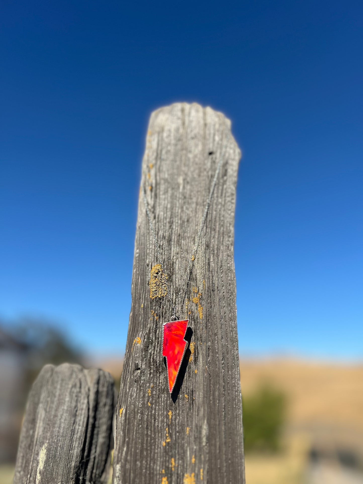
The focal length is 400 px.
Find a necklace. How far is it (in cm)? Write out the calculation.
Location: (176, 324)
Opposite edges: (169, 390), (227, 137)
Apparent span = √((227 − 169)² + (390 − 137)²) = 260 px
True span ≈ 15.1 cm
Distance from the camera = focal length × true span ÷ apparent span = 400 × 15.1 ÷ 260 = 23.2 cm
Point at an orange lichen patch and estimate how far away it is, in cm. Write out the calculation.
Location: (158, 282)
Opposite edges: (157, 264), (158, 297)
Apparent span = √((158 − 157)² + (297 − 264)²) = 33 px
True span ≈ 2.1 cm
Distance from the camera = focal length × true span ÷ apparent span = 400 × 2.1 ÷ 33 = 25.5 cm
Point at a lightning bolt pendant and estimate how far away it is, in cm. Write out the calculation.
Location: (174, 347)
Opposite edges: (170, 392), (176, 321)
Apparent span = √((176 − 170)² + (392 − 321)²) = 71 px
True span ≈ 4.1 cm
Distance from the camera = focal length × true span ÷ apparent span = 400 × 4.1 ÷ 71 = 23.1 cm
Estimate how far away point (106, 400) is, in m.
0.302
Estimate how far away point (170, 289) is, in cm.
25.2
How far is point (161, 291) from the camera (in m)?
0.252
